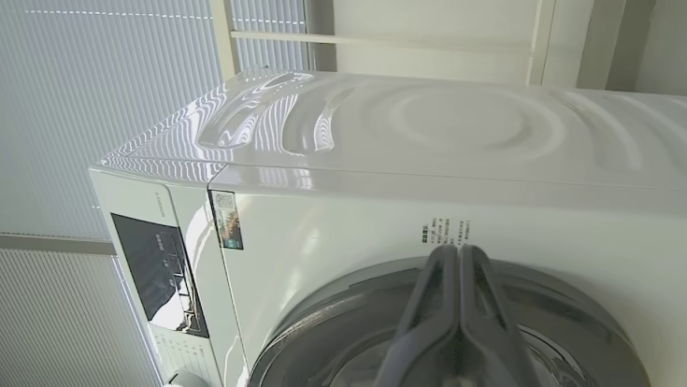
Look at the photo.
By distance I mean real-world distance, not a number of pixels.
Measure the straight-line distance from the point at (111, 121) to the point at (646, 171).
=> about 1748mm
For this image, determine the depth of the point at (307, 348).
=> about 492mm
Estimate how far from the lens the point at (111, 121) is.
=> about 1787mm
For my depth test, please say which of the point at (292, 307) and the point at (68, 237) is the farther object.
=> the point at (68, 237)
